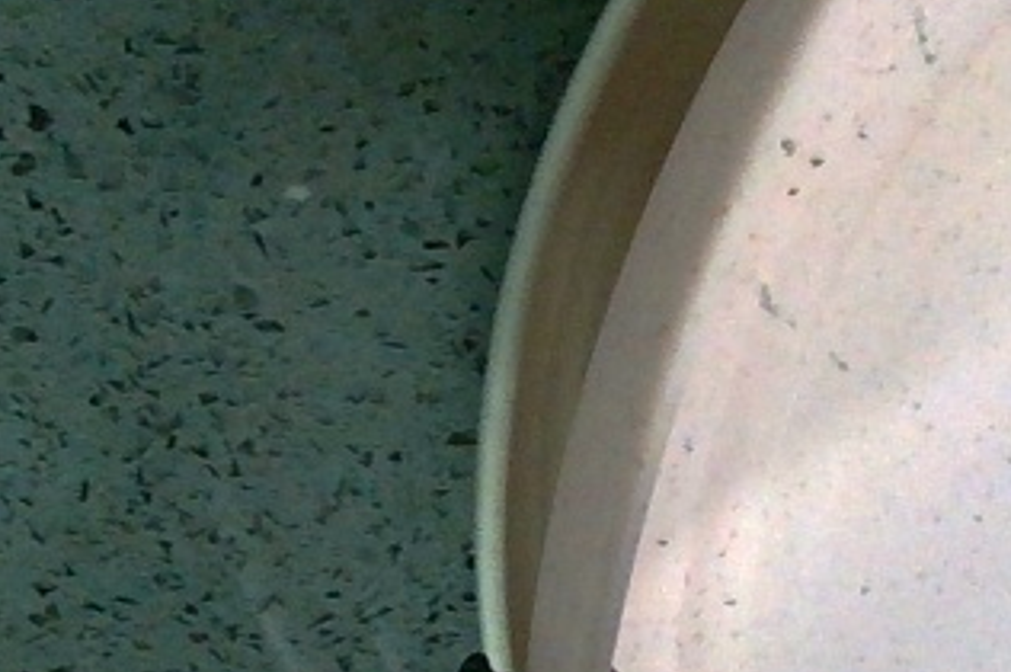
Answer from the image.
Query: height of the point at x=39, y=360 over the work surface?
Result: 0.000m
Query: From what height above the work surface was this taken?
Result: 0.153m
